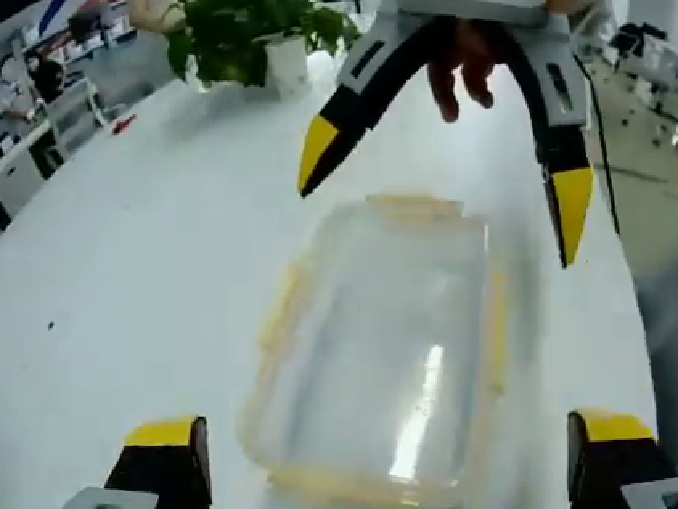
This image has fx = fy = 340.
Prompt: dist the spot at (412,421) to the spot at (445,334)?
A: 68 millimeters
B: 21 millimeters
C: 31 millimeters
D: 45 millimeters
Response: A: 68 millimeters

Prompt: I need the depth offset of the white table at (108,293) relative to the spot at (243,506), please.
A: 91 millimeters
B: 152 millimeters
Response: B: 152 millimeters

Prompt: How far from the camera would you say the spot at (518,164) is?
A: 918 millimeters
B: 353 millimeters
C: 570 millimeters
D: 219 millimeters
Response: B: 353 millimeters

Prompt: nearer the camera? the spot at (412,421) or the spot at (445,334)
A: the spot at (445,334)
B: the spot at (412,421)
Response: B: the spot at (412,421)

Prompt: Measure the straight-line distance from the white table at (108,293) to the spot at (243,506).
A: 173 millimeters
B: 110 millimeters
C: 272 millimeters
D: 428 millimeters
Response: C: 272 millimeters

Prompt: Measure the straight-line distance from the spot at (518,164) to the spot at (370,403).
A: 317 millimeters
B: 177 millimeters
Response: A: 317 millimeters

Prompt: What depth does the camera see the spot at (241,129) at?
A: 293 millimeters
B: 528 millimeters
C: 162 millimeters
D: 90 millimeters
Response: B: 528 millimeters

